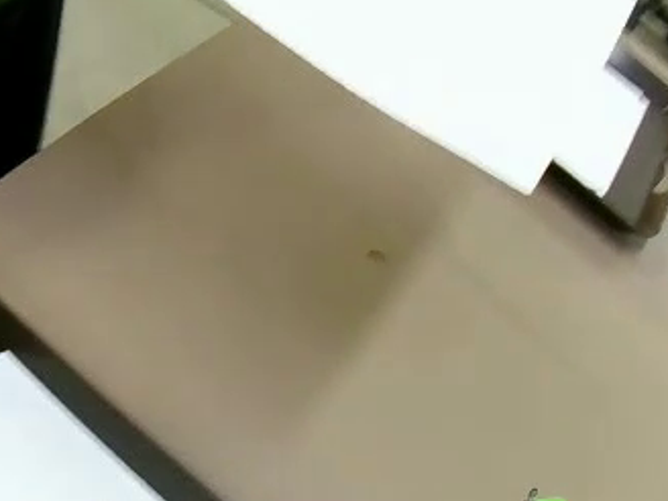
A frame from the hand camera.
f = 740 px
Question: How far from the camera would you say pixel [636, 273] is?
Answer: Roughly 67.5 centimeters from the viewpoint.

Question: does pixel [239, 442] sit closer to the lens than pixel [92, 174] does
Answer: Yes.

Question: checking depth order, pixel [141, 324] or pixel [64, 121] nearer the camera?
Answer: Pixel [141, 324] is closer to the camera.

